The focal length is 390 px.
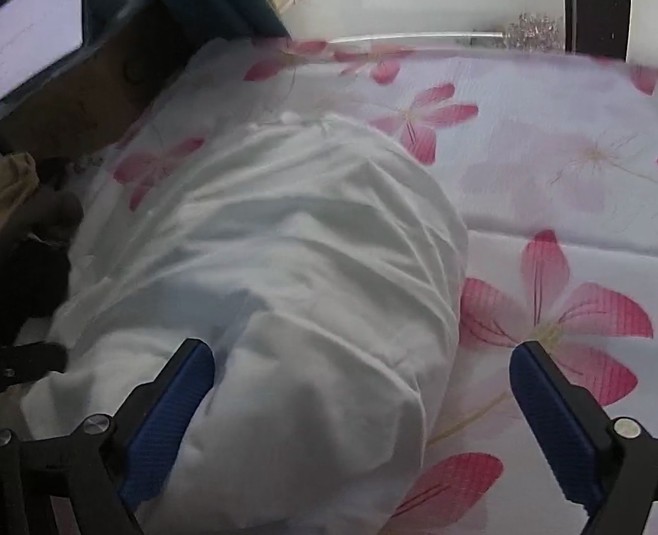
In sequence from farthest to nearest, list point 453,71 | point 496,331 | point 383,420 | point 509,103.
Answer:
point 453,71
point 509,103
point 496,331
point 383,420

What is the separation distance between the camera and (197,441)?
3.84 inches

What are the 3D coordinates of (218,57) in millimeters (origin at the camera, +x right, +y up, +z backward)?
(-151, 271, -446)

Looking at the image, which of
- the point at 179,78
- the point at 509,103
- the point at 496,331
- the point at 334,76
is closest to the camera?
the point at 496,331

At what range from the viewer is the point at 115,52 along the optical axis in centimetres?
36.1

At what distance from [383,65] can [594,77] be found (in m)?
0.22

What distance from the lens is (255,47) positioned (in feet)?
1.44

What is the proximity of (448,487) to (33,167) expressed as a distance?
1.389 ft

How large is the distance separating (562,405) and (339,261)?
0.09 meters

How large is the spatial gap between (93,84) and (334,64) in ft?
0.97

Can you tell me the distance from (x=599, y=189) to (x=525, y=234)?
6.6 centimetres

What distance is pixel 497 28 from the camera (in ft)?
4.62

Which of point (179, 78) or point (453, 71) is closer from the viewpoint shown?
point (453, 71)

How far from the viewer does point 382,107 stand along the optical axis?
32.0 cm

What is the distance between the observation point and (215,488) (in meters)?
0.10

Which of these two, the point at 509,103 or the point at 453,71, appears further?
the point at 453,71

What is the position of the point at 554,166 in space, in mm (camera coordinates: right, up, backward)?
(149, 66, -222)

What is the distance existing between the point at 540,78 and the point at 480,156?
12.7 cm

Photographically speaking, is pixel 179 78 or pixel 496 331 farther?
pixel 179 78

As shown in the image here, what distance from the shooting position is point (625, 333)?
0.14 metres

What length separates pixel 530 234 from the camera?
0.20 metres

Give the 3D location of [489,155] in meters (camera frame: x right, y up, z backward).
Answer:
(0.110, 0.077, -0.246)

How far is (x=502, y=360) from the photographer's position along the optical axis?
0.17 meters
